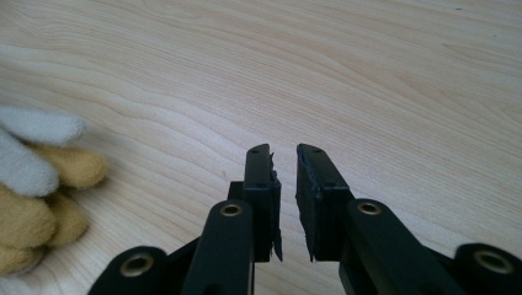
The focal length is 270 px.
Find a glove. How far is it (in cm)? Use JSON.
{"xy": [44, 223], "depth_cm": 13.6}
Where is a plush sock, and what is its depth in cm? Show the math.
Location: (72, 219)
Opposite edges: (67, 198), (67, 242)
Apparent size = 242 - 198 = 44 px
Physical size: about 2.6 cm
Distance from the camera = focal length * physical size / apparent size = 270 * 2.6 / 44 = 16.0 cm
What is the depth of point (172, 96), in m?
0.208
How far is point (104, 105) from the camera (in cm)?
20.6
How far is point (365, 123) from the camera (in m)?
0.188
